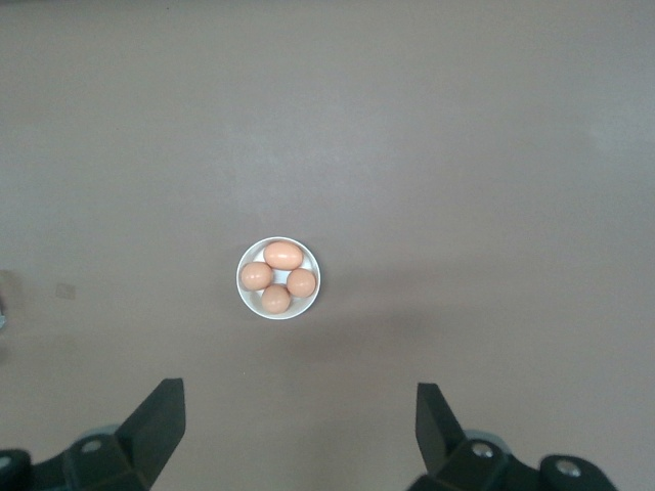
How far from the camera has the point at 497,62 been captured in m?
0.583

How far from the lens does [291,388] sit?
62.6 cm

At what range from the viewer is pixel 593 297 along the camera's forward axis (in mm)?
616

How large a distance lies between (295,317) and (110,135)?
39.2cm

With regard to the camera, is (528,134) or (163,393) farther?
(528,134)

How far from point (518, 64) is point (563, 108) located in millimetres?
95

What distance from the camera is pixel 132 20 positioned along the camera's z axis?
22.57 inches

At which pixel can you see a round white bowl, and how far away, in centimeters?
(248,297), 57.4 centimeters

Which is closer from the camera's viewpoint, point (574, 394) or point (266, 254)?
point (266, 254)

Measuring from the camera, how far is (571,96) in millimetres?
589

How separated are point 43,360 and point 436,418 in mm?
708

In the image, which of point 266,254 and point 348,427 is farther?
point 348,427

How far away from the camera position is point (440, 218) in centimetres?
60.4

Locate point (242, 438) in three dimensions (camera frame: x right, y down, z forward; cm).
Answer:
(-14.2, 30.8, 63.3)

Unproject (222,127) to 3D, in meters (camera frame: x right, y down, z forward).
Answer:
(-0.160, -0.179, 0.589)

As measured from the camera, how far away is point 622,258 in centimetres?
61.1

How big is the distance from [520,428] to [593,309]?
0.221 metres

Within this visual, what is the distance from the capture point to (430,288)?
61.3cm
